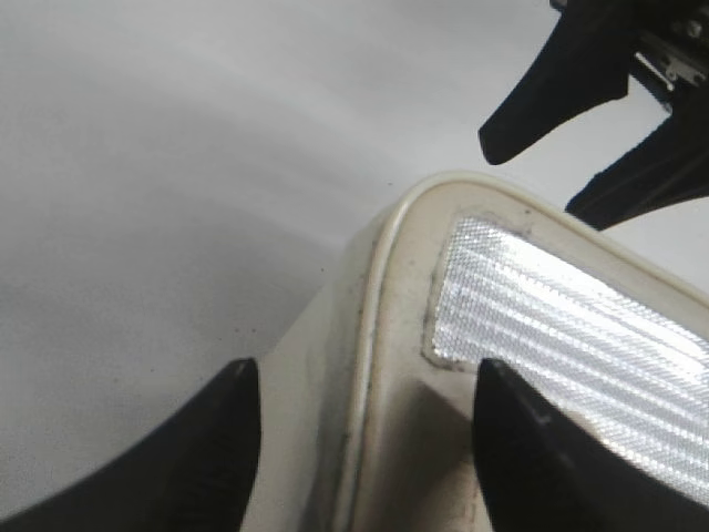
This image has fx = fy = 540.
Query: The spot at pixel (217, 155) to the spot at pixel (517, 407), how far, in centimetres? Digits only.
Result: 21.6
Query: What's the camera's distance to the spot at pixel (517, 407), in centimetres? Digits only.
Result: 9.4
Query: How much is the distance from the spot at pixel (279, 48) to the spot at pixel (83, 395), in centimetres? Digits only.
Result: 20.4
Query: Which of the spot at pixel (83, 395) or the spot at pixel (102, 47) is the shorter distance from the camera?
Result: spot at pixel (83, 395)
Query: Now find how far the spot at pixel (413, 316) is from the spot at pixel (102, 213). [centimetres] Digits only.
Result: 17.6
